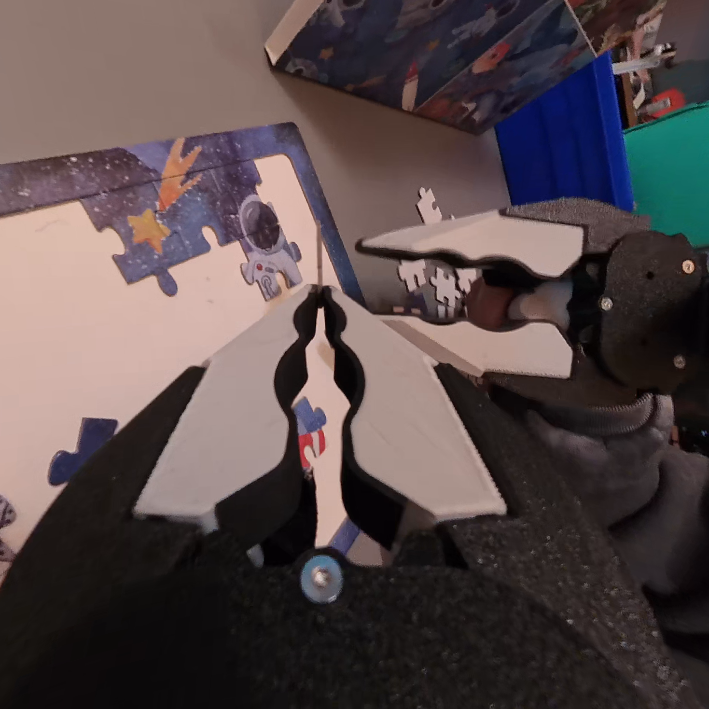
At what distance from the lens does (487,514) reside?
0.221 ft

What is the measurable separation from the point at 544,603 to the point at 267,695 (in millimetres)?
37

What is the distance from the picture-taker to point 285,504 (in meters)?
0.07

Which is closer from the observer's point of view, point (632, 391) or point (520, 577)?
point (520, 577)

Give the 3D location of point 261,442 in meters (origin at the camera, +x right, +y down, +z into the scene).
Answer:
(-0.018, 0.017, 0.075)

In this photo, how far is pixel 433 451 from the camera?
0.251ft

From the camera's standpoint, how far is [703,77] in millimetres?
4863

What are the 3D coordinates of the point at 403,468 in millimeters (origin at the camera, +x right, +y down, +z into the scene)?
(8, 20, 73)

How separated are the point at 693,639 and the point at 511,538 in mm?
477

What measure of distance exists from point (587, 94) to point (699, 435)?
4269 mm

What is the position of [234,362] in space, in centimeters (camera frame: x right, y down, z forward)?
(-3.0, 0.2, 9.4)

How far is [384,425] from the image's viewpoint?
0.08 meters

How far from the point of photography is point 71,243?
0.12 metres

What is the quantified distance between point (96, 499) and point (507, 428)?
7.7 cm

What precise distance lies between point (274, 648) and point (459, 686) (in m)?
0.02

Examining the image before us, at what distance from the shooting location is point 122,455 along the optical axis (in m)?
0.07

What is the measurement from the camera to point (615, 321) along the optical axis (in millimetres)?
184

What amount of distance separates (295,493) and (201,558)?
24mm

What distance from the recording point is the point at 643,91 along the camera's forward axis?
231.1 cm
